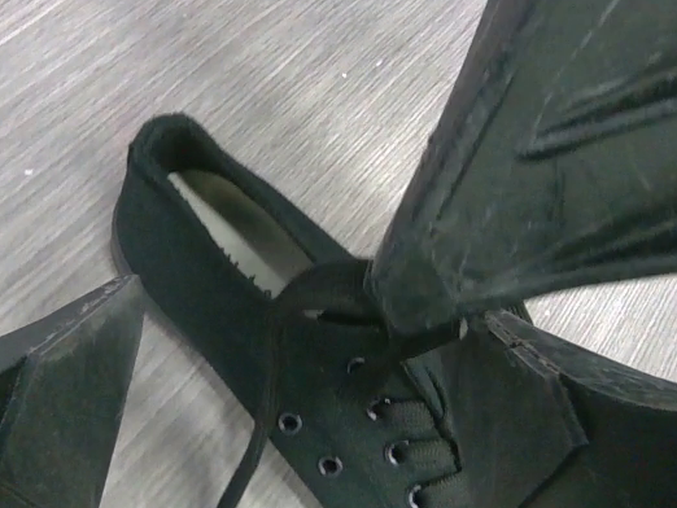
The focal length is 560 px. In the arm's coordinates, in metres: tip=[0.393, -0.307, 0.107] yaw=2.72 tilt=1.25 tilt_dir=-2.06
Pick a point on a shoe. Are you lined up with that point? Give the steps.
Shoe: pixel (248, 274)
Going straight down, the gripper lands at: (263, 316)
Gap right in the image ≈ -0.005 m
Gap up in the image ≈ 0.014 m
Image right, in the arm's axes = (cos(yaw), sin(yaw)) = (cos(2.72), sin(2.72)) = (-0.912, 0.409)
Image up, in the arm's axes = (-sin(yaw), cos(yaw)) = (-0.409, -0.912)
Move = gap right × image right + gap up × image up = -0.005 × (-0.912, 0.409) + 0.014 × (-0.409, -0.912) = (-0.001, -0.015) m
New position = tip + move = (0.393, -0.307) + (-0.001, -0.015) = (0.392, -0.322) m
Length of the move = √((-0.001)² + (-0.015)²) = 0.015 m
Lined up (within 0.02 m)? 0.015 < 0.02, so yes
